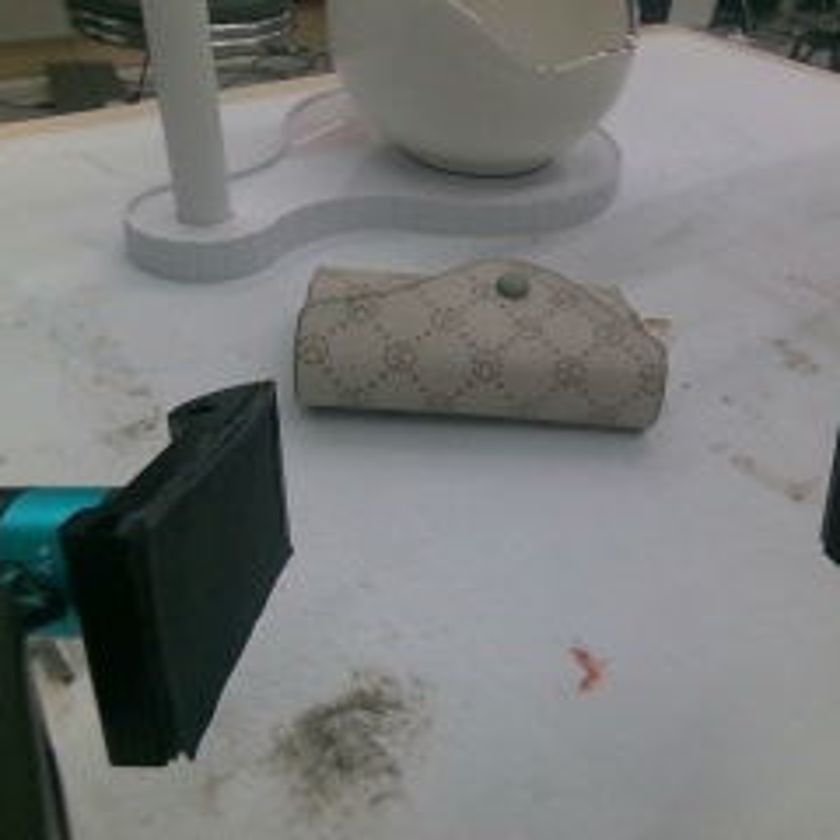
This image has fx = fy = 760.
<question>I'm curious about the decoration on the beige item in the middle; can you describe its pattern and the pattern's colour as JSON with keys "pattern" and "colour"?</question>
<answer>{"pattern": "circled emblems joined by dotted diagonal lines", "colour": "brown"}</answer>
<question>Camera distance of the pouch at pixel (484, 344) in mm?</question>
<answer>221</answer>
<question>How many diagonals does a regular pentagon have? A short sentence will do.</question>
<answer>A regular pentagon has five diagonals.</answer>
<question>I'd like the distance from the camera to the small red fleck at pixel (589, 670). (in mm)</question>
<answer>173</answer>
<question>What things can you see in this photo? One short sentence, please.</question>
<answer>A patterned case, a rounded white container on a base with a post, and dark gripper fingers are in view around a smudged white surface.</answer>
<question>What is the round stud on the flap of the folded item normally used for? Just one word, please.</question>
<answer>Fastening</answer>
<question>If you measured the pouch at pixel (484, 344) with a tape, what would you get along its longest side in mm?</question>
<answer>107</answer>
